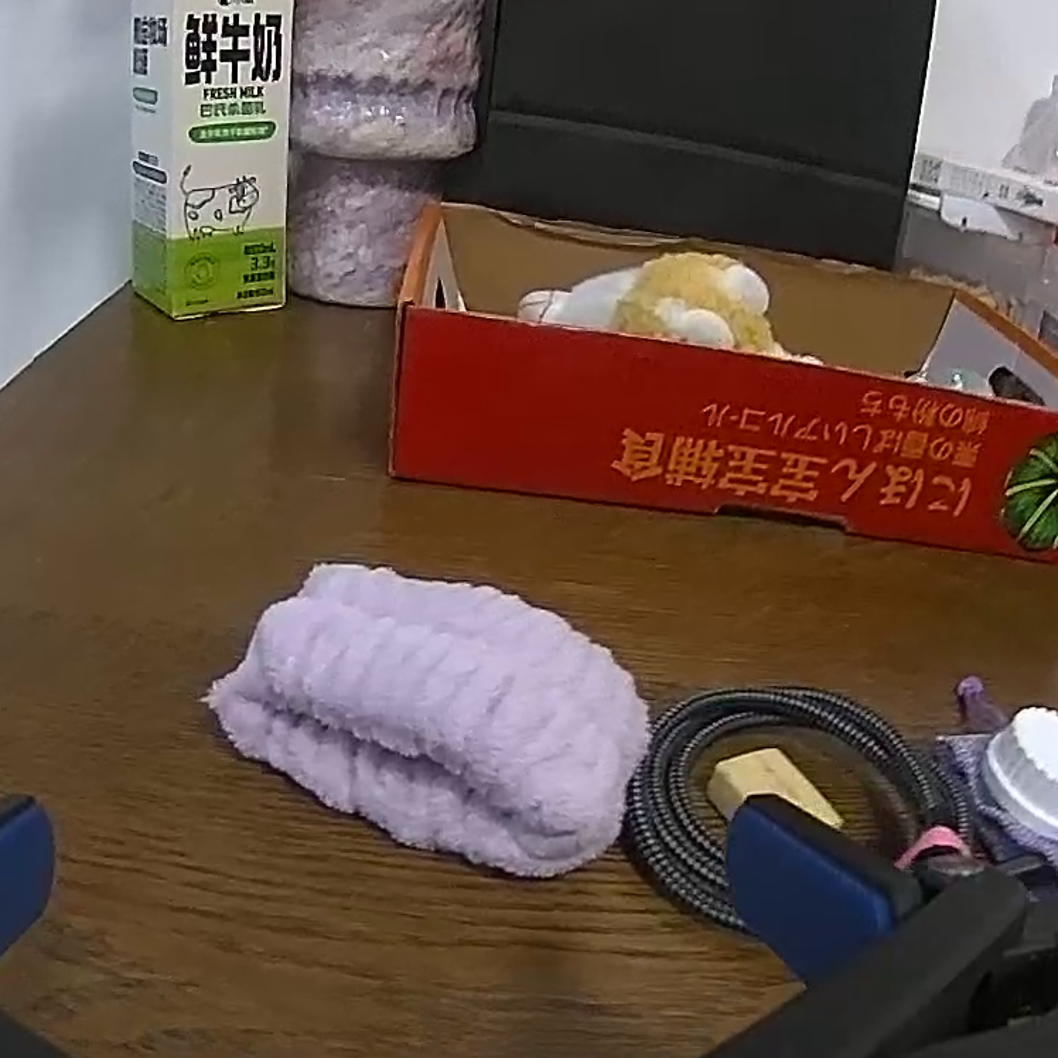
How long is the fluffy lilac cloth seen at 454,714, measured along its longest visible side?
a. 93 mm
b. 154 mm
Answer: a.
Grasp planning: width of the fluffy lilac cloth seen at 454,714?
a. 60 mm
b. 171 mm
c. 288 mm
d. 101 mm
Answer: a.
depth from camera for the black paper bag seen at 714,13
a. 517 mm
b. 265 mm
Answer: a.
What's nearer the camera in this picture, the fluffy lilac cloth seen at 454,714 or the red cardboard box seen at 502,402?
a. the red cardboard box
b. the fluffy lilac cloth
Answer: b.
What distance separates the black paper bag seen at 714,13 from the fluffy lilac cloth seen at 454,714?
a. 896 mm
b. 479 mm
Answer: b.
